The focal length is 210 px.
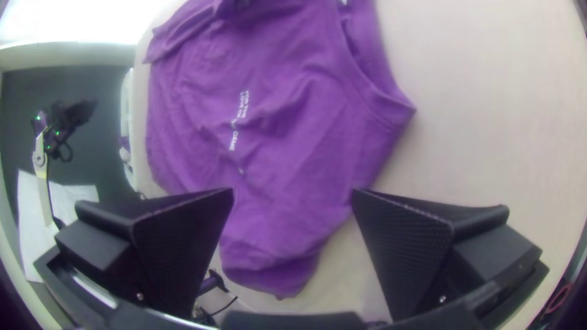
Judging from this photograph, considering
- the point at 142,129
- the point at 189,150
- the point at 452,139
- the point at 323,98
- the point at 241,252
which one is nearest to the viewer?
the point at 452,139

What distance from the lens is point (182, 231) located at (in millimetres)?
62

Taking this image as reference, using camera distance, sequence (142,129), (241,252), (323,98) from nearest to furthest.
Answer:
1. (323,98)
2. (241,252)
3. (142,129)

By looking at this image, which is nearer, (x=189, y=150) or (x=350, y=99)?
(x=350, y=99)

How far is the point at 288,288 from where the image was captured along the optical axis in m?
0.215

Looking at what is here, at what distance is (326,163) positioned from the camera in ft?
0.599

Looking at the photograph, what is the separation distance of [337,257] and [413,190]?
0.113 metres

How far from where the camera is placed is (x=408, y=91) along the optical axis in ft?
0.499

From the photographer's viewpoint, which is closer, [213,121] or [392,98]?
[392,98]

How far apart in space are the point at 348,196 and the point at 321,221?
1.34 inches

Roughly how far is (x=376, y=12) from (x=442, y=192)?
16.9 cm

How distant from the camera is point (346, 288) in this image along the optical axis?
0.199m

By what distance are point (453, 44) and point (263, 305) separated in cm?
46.3

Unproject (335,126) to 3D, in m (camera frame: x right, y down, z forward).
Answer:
(0.035, -0.012, 0.178)

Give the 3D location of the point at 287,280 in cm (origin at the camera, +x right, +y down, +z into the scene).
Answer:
(-0.9, 17.1, 21.5)

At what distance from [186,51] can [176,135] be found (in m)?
0.169

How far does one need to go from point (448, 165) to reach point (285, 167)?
15.1 cm

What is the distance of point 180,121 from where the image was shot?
1.188 ft

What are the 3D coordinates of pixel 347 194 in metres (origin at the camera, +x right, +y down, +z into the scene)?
(0.046, 0.047, 0.174)

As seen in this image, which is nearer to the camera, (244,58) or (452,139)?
(452,139)

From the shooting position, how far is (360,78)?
0.522 ft

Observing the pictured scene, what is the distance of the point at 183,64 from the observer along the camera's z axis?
13.88 inches

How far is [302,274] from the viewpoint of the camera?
0.705ft
